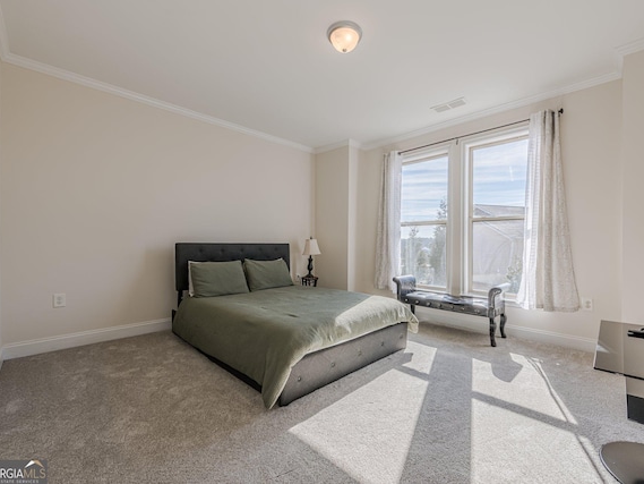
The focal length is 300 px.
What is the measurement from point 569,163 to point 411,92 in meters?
1.82

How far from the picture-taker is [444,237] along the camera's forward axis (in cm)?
416

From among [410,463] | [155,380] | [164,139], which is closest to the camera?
[410,463]

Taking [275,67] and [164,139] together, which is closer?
[275,67]

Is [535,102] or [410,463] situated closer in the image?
[410,463]

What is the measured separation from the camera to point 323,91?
10.8 ft

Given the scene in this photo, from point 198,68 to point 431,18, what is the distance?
2088 millimetres

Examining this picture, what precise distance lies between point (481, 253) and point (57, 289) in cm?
467

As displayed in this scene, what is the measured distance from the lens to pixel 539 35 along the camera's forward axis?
7.53 ft

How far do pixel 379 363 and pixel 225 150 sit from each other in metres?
3.36

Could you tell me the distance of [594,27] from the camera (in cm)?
220

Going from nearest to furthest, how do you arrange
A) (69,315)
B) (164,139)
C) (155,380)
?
(155,380) < (69,315) < (164,139)

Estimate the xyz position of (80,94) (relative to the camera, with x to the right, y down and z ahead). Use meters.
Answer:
(-2.42, -1.48, 3.21)

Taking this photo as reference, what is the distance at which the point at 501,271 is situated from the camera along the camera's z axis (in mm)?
3609

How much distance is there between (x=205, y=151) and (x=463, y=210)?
3476mm

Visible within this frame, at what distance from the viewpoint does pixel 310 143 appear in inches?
200

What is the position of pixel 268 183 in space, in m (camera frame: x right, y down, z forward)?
(-0.81, -0.91, 4.75)

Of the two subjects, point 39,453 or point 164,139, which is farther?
point 164,139

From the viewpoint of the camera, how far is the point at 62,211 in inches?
123

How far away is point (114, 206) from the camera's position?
11.2 ft

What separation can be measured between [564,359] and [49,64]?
218 inches

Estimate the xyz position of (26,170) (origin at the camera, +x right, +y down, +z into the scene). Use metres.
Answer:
(-2.70, -0.66, 2.95)

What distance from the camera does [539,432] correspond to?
1.73 metres
